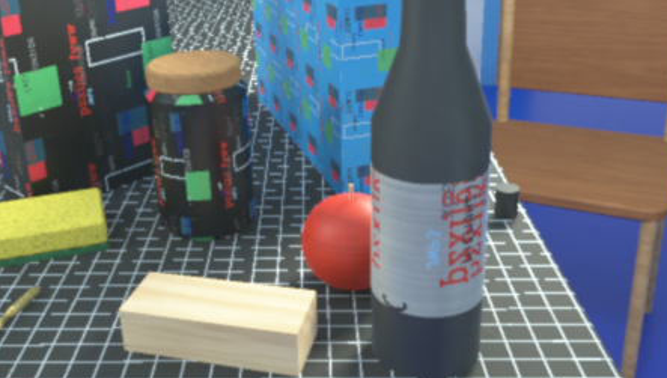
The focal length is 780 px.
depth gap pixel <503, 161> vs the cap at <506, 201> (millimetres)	1203
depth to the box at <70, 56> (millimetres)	596
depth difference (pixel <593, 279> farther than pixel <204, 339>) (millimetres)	1784
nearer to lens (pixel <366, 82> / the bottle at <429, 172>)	bottle at <429, 172>
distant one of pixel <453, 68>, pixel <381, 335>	pixel <381, 335>
